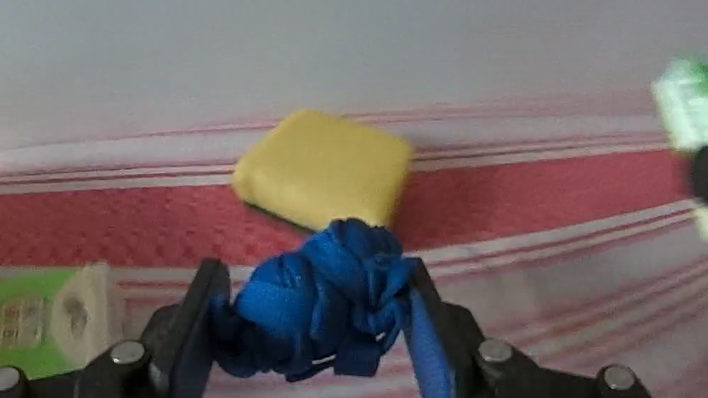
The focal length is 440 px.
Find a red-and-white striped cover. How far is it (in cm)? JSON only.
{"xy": [571, 355], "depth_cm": 14.4}
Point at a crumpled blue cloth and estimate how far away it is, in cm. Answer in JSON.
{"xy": [316, 305], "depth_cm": 9.8}
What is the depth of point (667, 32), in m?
0.269
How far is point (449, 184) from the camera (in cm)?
22.1
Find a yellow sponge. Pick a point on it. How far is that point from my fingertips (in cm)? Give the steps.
Where the fingertips would meet: pixel (310, 272), depth ≈ 13.1 cm
Yellow sponge: pixel (323, 175), depth ≈ 18.3 cm
Ahead = object depth − fingertip depth = 18.3 − 13.1 = 5.2 cm
Right of the fingertips ≈ 0.5 cm
Down from the fingertips ≈ -2.8 cm
Total distance = √(ahead² + right² + down²) = √(5.2² + 0.5² + (-2.8)²) = 5.9 cm
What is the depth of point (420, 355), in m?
0.089
